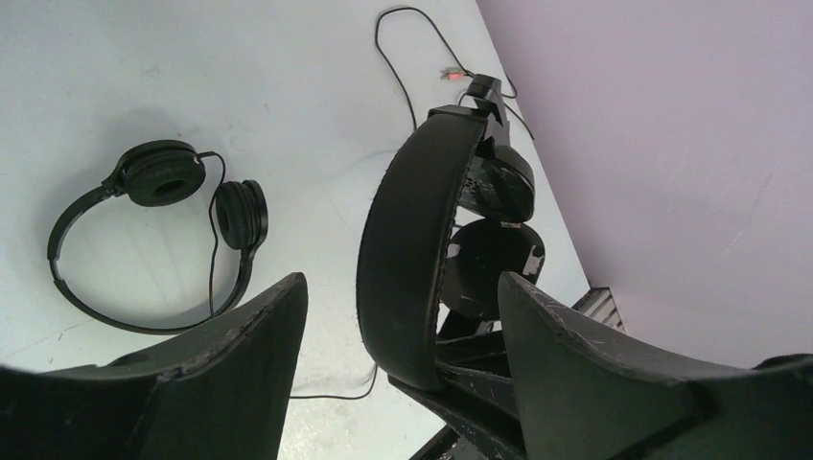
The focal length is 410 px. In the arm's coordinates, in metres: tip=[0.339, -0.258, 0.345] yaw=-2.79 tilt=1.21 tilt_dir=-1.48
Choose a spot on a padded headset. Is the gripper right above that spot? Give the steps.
Padded headset: at (159, 172)
Spot straight below the gripper: (356, 289)
Offset right in the picture: about -0.074 m
Offset up in the picture: about 0.118 m
Picture right, in the arm's axes = (cos(yaw), sin(yaw)) = (cos(-2.79), sin(-2.79)) = (-0.939, -0.344)
Picture up, in the arm's axes = (-sin(yaw), cos(yaw)) = (0.344, -0.939)
Move = offset right * picture right + offset up * picture up = -0.074 * (-0.939, -0.344) + 0.118 * (0.344, -0.939) = (0.110, -0.085) m
New position = tip + move = (0.339, -0.258) + (0.110, -0.085) = (0.449, -0.343) m
Distance to move = sqrt(0.110^2 + (-0.085)^2) = 0.139 m
Lined up (within 0.02 m)? 0.139 >= 0.02, so no
